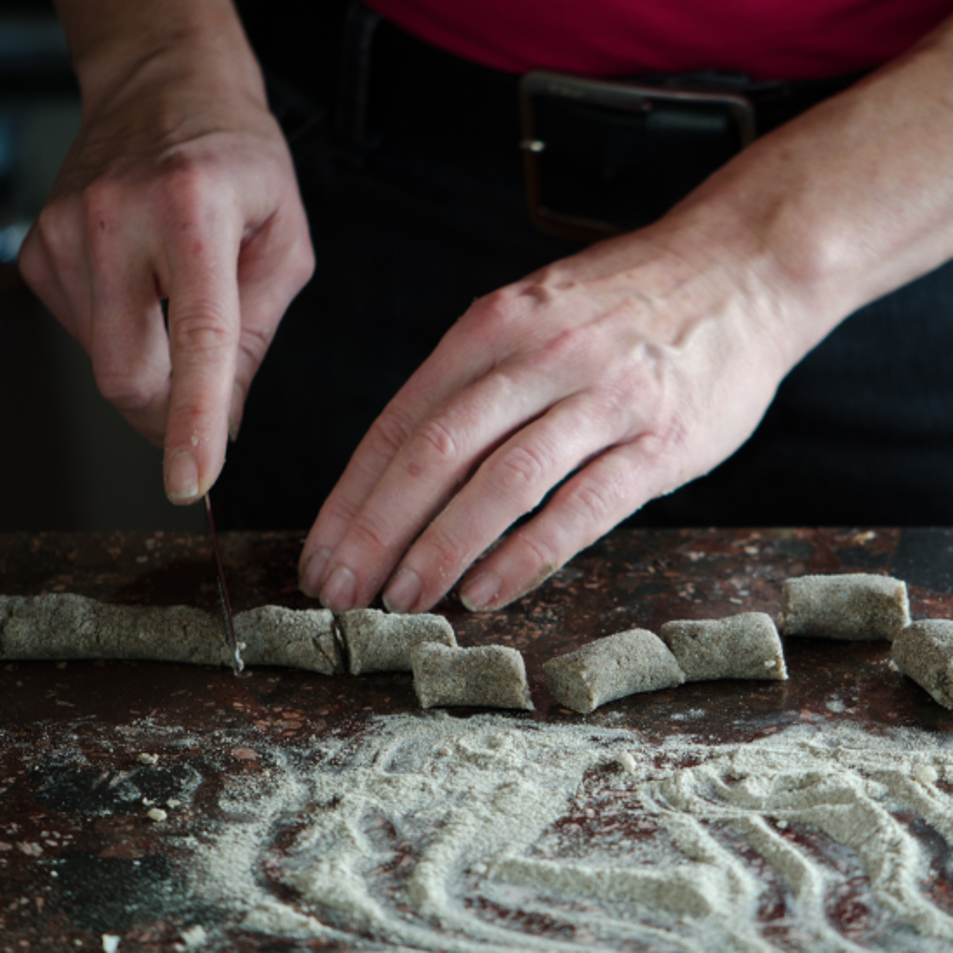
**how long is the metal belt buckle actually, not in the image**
I'd say 8.1 cm.

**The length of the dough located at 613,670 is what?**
It's about 3.5 cm long.

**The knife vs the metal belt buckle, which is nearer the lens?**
Should be the knife.

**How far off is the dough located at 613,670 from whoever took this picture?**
I'd say 45.0 cm.

